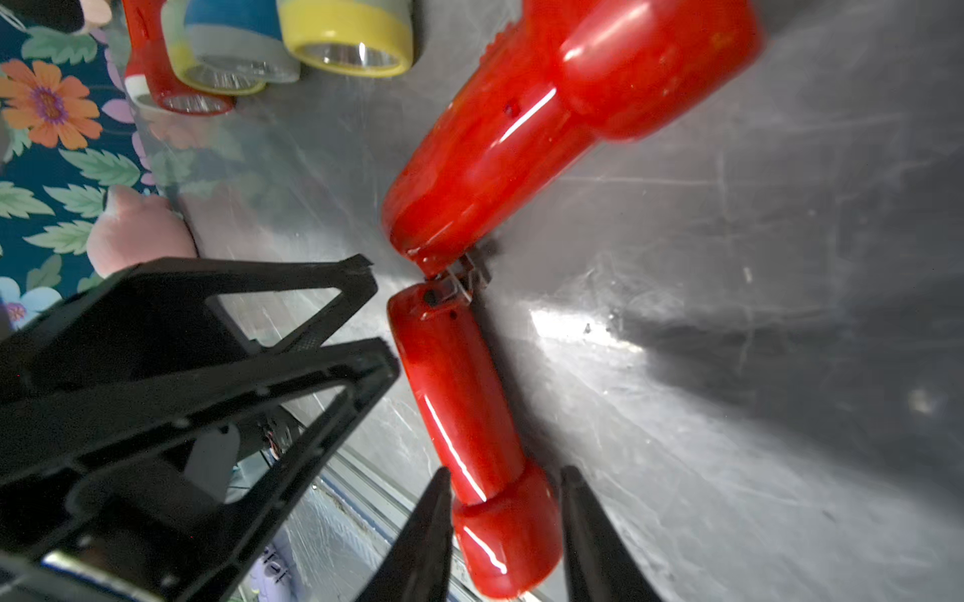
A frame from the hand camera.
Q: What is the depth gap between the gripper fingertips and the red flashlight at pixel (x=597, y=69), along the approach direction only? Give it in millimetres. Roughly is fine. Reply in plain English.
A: About 16 mm along the axis.
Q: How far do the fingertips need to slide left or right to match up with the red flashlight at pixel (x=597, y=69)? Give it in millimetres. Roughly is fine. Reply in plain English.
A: Roughly 19 mm to the right for the red flashlight at pixel (x=597, y=69).
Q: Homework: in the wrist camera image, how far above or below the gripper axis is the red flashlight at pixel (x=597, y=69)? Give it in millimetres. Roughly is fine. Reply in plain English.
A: You need 95 mm up.
